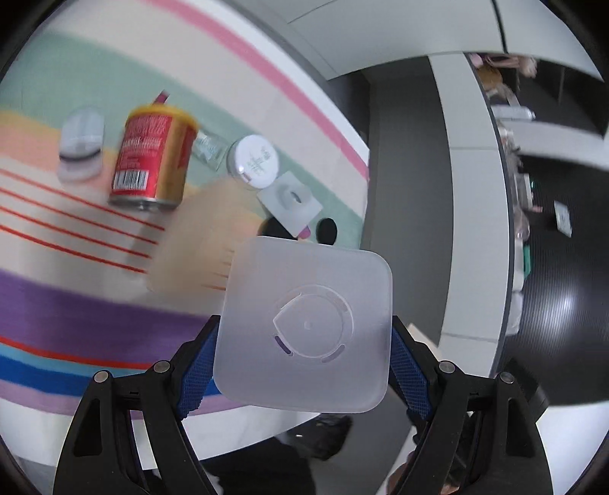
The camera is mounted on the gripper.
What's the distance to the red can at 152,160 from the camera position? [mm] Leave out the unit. 112
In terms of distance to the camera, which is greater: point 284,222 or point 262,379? point 284,222
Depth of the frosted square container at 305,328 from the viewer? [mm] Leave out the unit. 101
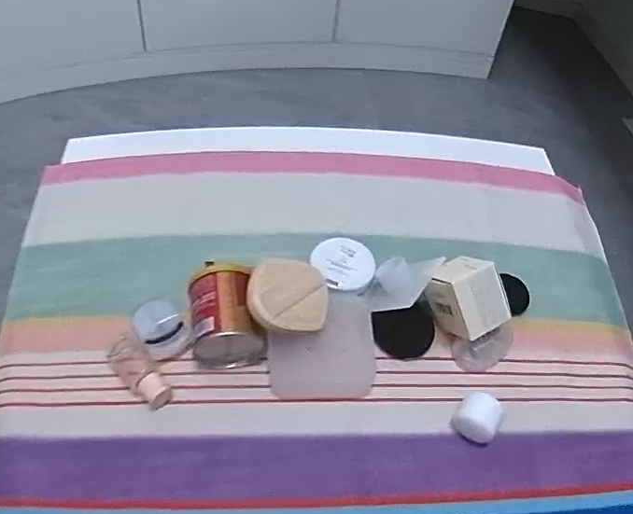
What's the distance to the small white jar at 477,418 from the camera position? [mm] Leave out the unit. 427
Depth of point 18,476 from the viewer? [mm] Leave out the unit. 385
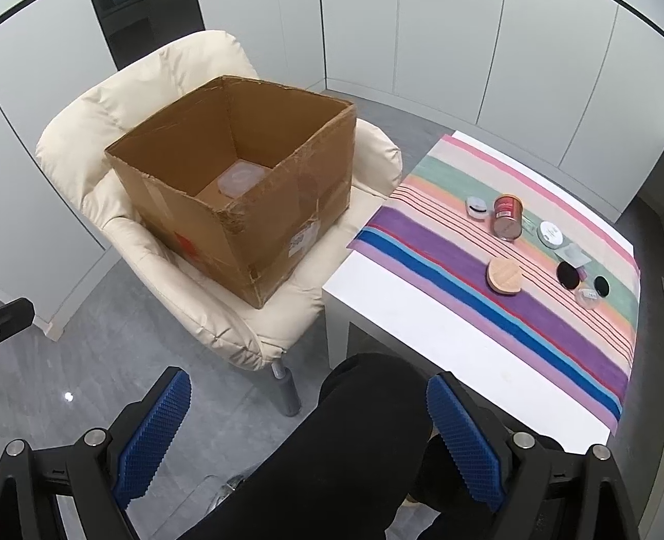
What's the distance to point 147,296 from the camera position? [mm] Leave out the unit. 1019
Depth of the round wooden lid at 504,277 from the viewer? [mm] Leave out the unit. 468
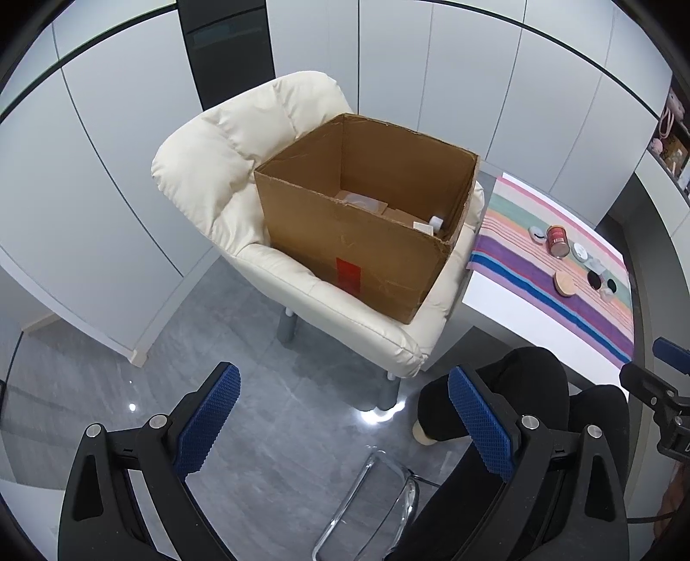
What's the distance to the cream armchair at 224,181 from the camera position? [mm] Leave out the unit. 410
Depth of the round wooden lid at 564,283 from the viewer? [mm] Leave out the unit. 457
